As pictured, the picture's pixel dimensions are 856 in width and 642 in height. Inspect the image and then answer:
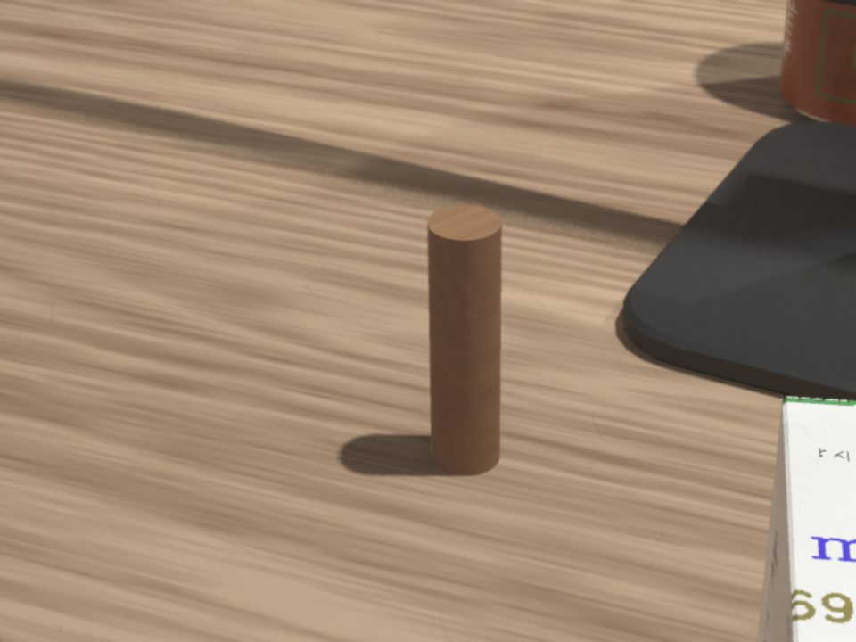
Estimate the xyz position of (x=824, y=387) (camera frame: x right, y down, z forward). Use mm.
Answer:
(113, 19, 521)

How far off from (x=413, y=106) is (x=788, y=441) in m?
0.376

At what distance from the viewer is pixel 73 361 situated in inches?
21.73

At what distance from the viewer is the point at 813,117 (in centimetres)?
68.2

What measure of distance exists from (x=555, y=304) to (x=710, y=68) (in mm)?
198

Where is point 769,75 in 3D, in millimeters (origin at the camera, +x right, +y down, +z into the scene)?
(136, -98, 727)

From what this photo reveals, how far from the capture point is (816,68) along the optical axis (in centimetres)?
67.3

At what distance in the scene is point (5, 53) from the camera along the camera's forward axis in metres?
0.757

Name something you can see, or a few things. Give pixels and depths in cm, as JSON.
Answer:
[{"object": "cylinder", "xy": [465, 338], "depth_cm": 47.6}]

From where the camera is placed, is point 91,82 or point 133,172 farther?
point 91,82

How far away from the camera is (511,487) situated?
19.46 inches

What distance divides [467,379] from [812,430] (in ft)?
0.465

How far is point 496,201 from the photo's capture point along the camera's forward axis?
637 millimetres

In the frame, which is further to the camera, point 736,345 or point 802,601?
point 736,345

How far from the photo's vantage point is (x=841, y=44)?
0.662 metres

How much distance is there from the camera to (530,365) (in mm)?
547

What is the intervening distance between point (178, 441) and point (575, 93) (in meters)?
0.268

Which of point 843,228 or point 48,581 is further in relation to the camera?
point 843,228
